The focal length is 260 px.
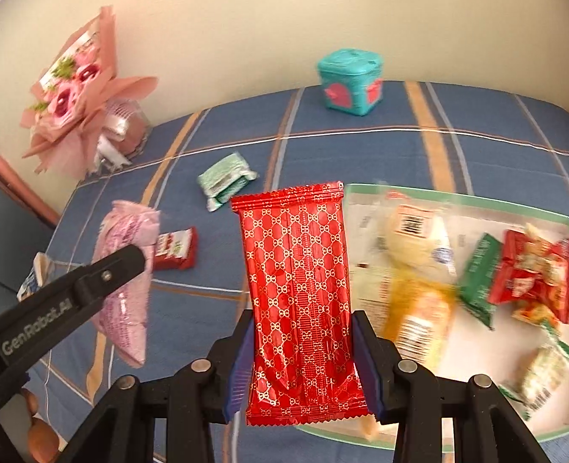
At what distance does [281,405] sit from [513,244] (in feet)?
0.724

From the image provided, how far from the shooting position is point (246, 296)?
10.17 inches

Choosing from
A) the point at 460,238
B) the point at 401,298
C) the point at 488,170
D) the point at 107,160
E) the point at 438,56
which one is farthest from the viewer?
the point at 107,160

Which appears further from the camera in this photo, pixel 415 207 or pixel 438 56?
pixel 438 56

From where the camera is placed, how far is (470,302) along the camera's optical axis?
0.552 feet

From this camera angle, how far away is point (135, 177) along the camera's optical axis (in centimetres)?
44.8

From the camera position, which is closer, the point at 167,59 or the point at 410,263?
the point at 410,263

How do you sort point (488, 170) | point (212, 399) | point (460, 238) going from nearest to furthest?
point (212, 399) → point (460, 238) → point (488, 170)

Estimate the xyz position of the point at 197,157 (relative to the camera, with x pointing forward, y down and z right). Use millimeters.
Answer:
(402, -122, -144)

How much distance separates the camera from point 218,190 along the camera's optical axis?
1.038 feet

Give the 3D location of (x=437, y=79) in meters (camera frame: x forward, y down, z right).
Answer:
(0.374, -0.300, 0.287)

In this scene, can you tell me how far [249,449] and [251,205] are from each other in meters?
0.214

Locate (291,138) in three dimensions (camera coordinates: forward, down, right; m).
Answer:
(0.358, -0.133, 0.008)

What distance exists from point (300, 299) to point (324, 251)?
0.080 ft

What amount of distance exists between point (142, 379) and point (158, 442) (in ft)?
0.257

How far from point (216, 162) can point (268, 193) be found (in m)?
0.281

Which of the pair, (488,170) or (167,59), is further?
(167,59)

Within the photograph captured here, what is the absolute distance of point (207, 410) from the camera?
0.061m

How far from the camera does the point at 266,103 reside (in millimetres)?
436

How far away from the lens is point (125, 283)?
0.125 meters

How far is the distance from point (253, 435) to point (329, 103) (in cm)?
44.0

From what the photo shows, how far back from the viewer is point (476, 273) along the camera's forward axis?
0.175 metres

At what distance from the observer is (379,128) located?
1.065 feet
